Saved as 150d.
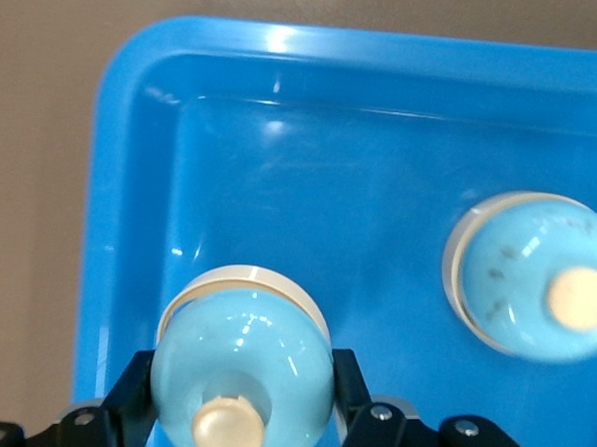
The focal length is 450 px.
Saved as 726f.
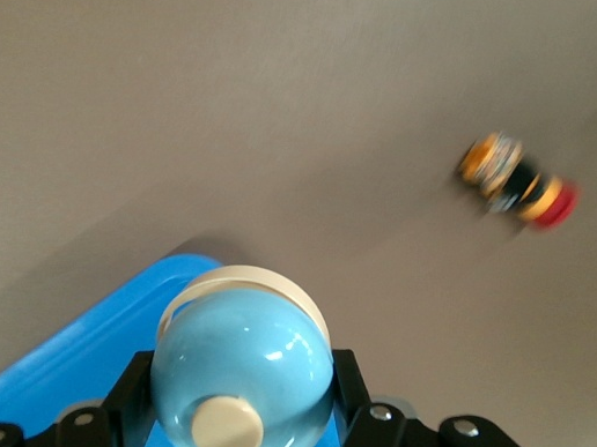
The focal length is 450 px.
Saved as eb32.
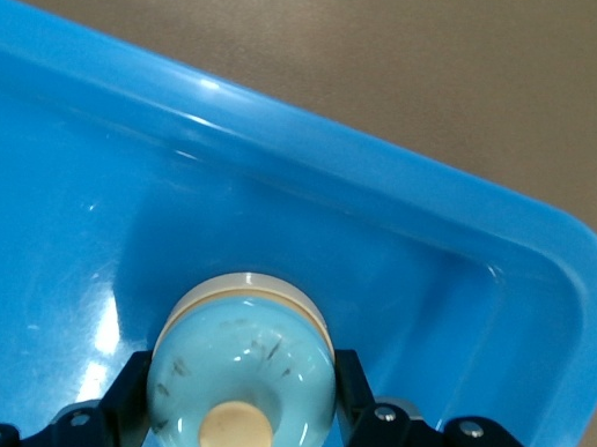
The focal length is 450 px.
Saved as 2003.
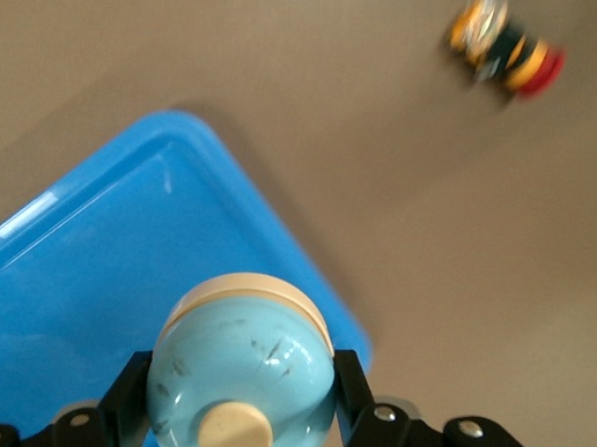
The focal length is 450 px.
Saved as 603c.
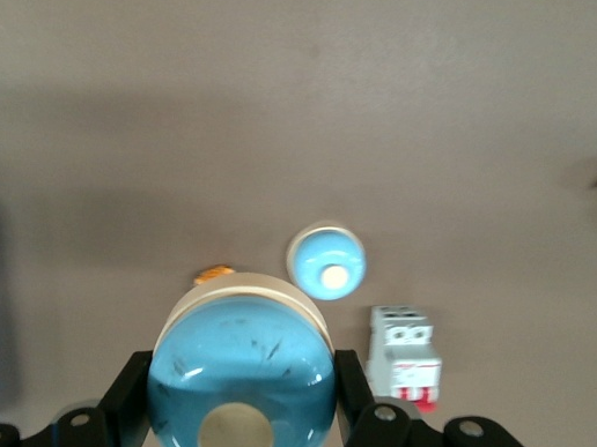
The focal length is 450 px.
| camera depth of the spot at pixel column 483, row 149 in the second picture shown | 0.328 metres. |
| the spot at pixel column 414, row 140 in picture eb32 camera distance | 0.155 metres. |
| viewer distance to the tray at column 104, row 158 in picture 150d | 0.163 metres. |
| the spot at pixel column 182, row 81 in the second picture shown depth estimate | 0.295 metres. |
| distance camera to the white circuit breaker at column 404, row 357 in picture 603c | 0.364 metres. |
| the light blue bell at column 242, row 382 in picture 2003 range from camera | 0.118 metres. |
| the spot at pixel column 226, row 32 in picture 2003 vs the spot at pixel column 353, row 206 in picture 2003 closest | The spot at pixel column 226, row 32 in picture 2003. |
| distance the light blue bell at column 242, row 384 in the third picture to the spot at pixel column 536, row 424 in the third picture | 0.092 metres. |
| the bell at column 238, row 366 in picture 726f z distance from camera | 0.123 metres. |
